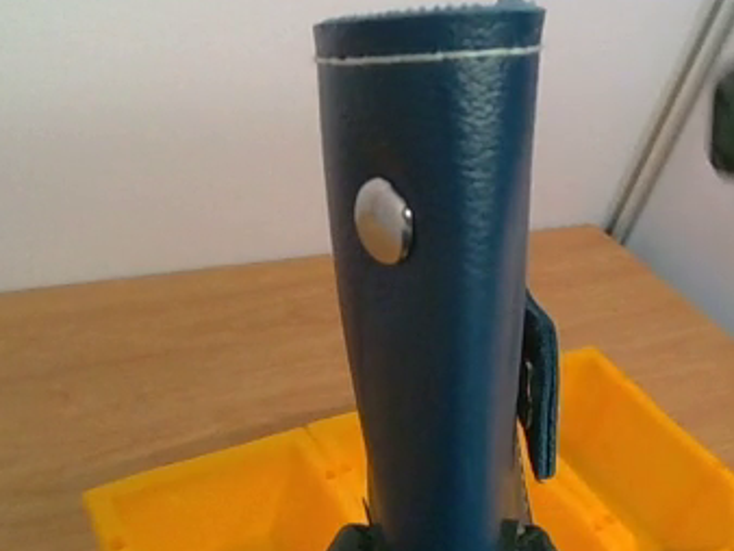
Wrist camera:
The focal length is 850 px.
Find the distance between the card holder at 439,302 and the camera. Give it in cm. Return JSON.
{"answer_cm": 6.5}
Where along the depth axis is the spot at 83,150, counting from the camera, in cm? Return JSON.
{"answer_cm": 57.9}
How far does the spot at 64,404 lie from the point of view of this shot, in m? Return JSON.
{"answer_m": 0.539}
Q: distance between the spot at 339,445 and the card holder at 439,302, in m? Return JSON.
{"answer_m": 0.399}
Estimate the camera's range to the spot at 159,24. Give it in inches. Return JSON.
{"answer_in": 21.8}
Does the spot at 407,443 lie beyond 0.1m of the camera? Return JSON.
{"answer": false}
